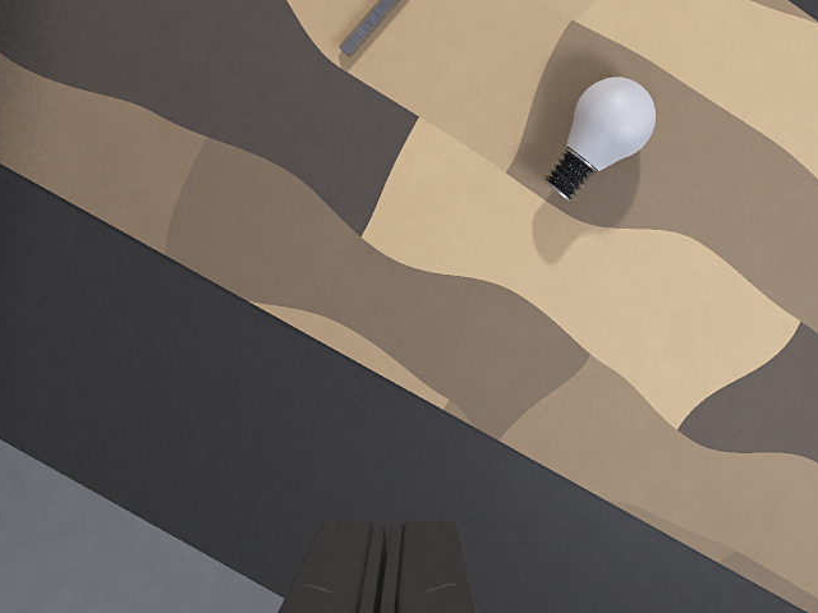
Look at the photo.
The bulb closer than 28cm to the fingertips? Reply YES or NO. YES
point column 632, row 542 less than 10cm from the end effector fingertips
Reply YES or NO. NO
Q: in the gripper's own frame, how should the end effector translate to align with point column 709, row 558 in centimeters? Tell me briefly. It needs 14.3cm right and 16.0cm down.
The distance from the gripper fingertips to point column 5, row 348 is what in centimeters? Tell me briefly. Roughly 29.8cm.
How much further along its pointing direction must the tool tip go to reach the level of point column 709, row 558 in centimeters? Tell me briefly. Approx. 23.4cm.
